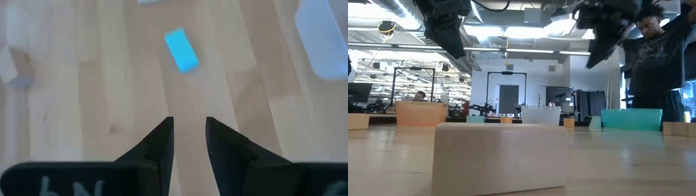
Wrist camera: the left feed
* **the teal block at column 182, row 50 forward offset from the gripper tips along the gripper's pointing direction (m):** 0.17
